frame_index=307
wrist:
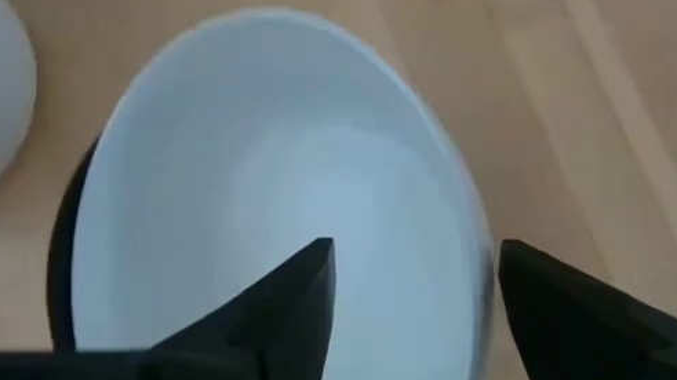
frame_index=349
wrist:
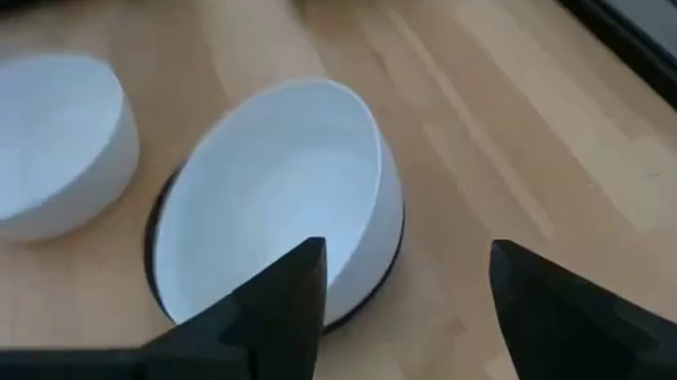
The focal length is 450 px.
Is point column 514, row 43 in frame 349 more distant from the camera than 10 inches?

yes

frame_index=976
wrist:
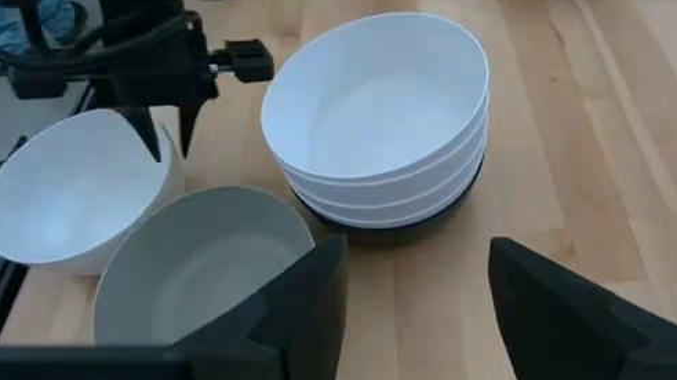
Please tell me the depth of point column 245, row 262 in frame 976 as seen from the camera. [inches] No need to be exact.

approximately 15 inches

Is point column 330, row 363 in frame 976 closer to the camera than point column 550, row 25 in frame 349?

yes

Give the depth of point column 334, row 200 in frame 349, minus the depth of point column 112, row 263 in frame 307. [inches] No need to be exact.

5 inches

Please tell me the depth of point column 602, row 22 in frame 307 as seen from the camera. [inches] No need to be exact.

approximately 8 inches

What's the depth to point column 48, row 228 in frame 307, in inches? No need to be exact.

approximately 9 inches

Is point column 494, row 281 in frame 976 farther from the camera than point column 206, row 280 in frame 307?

no

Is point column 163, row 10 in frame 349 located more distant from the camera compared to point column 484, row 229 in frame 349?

yes

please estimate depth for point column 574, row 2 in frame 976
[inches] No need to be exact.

approximately 19 inches

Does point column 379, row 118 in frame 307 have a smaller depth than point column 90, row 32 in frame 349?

yes

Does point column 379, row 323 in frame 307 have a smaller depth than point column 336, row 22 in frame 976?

yes

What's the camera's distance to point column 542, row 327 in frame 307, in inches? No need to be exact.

approximately 3 inches

